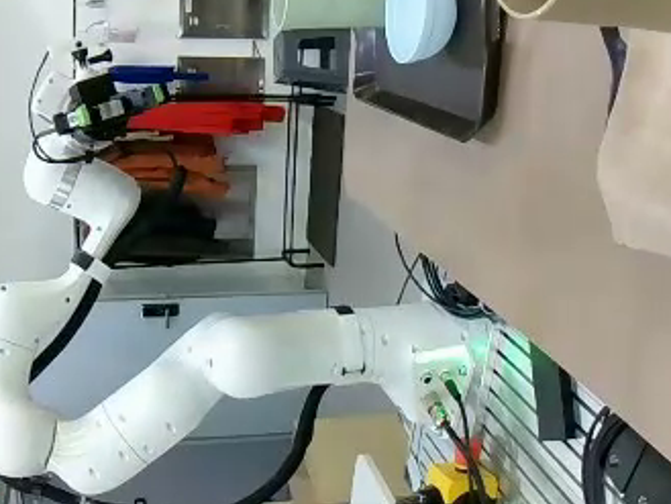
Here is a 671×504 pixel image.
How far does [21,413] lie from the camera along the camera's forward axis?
1.016 meters

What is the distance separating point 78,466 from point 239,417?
3.765m

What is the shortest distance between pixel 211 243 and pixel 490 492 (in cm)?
394.4

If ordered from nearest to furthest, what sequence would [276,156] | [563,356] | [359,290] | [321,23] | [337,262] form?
[563,356], [321,23], [359,290], [337,262], [276,156]

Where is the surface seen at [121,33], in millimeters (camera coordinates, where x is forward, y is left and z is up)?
(4422, 1332, 1399)

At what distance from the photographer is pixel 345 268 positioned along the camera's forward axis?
424.3 cm

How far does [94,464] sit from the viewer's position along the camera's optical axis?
1.020m

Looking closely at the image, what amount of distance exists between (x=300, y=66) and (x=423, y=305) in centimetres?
308.6

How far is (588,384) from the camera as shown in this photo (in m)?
0.564

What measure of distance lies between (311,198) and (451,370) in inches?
154.78

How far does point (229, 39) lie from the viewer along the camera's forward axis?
4592 millimetres

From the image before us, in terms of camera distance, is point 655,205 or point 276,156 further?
point 276,156

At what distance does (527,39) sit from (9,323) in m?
0.852

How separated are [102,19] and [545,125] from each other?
4.315 meters

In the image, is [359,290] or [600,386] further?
[359,290]

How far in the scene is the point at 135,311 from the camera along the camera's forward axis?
439.7 cm

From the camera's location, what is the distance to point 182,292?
4587 mm

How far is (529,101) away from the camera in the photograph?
643 mm

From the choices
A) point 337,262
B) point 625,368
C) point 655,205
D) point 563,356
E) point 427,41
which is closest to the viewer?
point 655,205

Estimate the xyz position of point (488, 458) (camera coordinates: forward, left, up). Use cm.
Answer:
(101.7, -22.2, -29.1)

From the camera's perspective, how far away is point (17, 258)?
463.8 cm

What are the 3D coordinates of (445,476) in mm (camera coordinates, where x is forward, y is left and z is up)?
(983, -155, -307)

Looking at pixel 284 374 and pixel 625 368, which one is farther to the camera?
pixel 284 374
